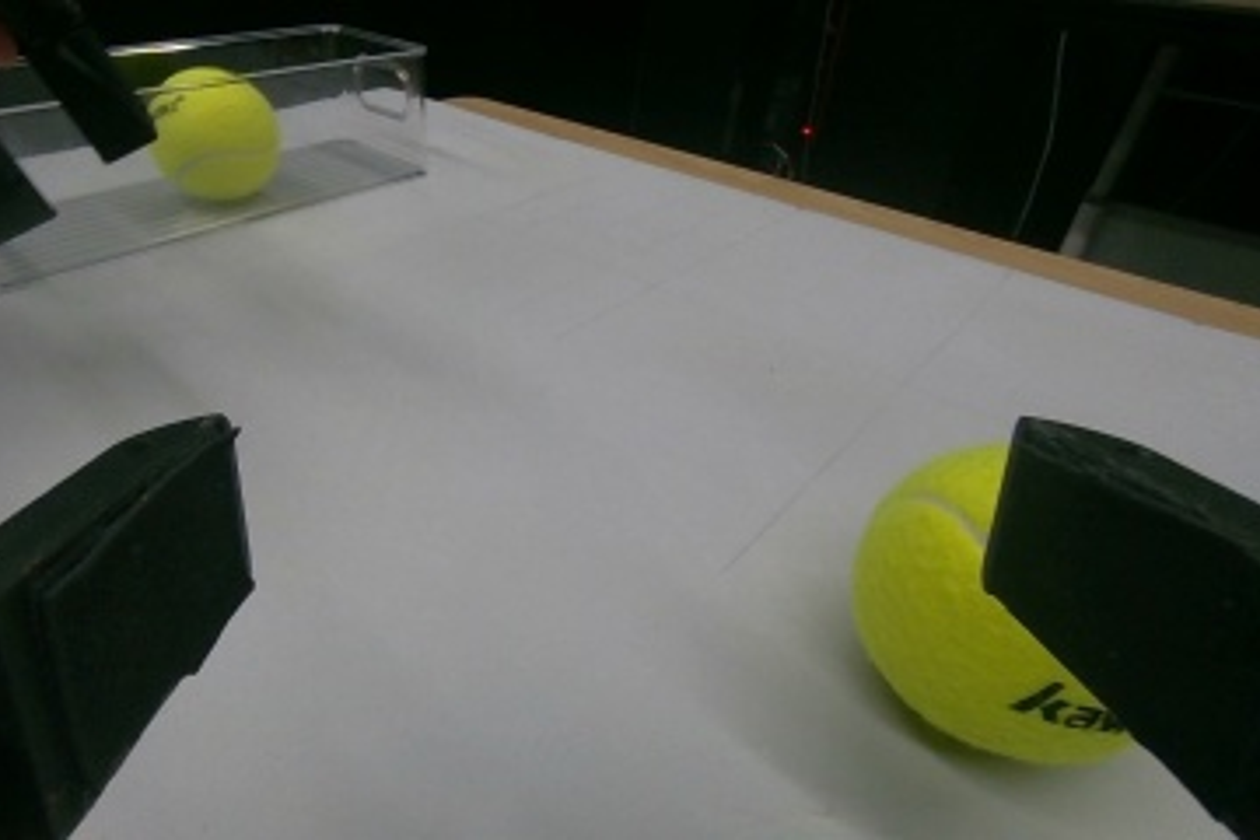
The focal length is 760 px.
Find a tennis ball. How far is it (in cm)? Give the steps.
Pixel: (964, 659)
Edge pixels: (907, 481), (1026, 761)
Span in the image = √((1026 − 907)² + (761 − 481)²) = 304 px
Physical span ≈ 5.8 cm
Distance = focal length × physical span ÷ span in the image = 760 × 5.8 ÷ 304 = 14.5 cm
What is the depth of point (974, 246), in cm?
44.8
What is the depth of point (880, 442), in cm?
26.3
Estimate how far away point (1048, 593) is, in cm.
8.4
